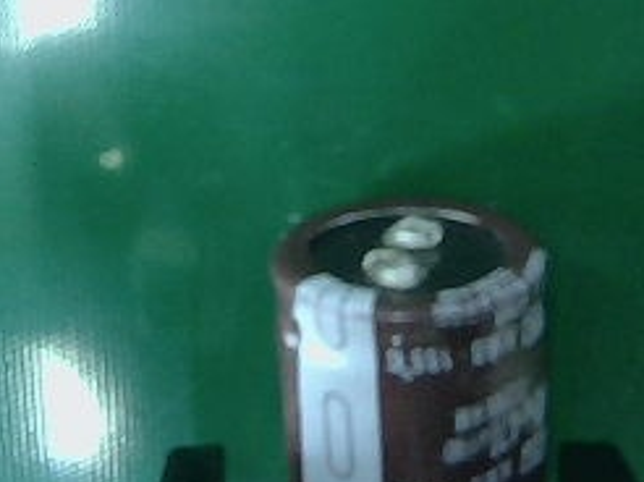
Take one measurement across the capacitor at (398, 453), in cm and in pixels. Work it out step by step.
Actual span ≈ 2.9 cm
Edges: (291, 453), (545, 453)
Span in the image = 545 - 291 = 254 px
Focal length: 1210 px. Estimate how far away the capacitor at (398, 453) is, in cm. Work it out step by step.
Distance = focal length * actual span / span in the image = 1210 * 2.9 / 254 = 13.8 cm
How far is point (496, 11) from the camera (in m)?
0.15
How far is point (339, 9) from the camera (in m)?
0.15
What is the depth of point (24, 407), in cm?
16.3
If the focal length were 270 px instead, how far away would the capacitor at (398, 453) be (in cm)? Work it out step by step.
Distance = focal length * actual span / span in the image = 270 * 2.9 / 254 = 3.1 cm
